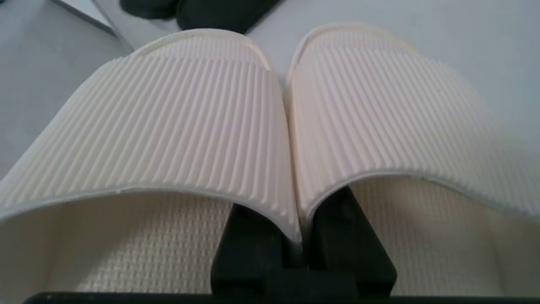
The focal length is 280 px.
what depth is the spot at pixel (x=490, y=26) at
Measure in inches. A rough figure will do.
11
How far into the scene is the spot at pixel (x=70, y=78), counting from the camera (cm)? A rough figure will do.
130
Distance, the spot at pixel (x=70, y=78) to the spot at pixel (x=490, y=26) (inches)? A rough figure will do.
62
